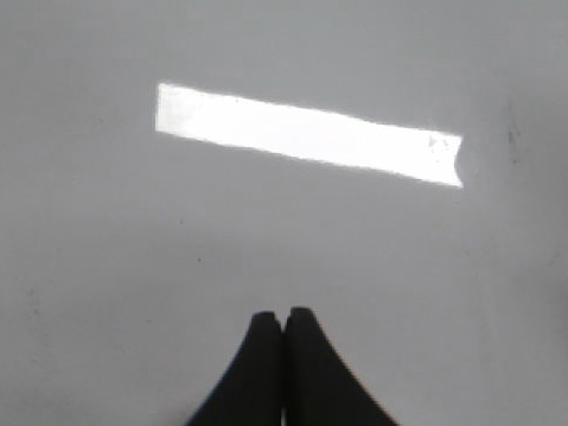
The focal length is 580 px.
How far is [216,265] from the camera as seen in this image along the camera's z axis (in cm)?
17.6

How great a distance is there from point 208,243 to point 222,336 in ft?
0.091

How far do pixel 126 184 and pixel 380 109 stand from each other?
8.7 cm

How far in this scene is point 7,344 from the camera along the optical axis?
0.167m

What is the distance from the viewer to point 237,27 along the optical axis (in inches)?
7.75

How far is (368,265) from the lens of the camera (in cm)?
18.3

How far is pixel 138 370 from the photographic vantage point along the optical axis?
0.551 feet

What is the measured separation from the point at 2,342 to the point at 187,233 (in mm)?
60

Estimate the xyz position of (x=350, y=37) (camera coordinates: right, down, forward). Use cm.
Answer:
(2.3, -6.1, 20.1)

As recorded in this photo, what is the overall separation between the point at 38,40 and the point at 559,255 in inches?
7.19

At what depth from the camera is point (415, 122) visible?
0.647ft

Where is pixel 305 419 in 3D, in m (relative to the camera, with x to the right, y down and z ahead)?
(0.003, 0.028, 0.079)

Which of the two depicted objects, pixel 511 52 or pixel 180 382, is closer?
pixel 180 382

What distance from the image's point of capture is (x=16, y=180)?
0.577ft

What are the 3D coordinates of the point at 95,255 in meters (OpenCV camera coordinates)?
(-0.056, 0.013, 0.174)

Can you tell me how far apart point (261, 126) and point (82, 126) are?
56mm

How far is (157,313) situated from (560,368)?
126mm

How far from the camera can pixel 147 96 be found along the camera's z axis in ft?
0.613

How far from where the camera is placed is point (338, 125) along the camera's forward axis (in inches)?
7.62
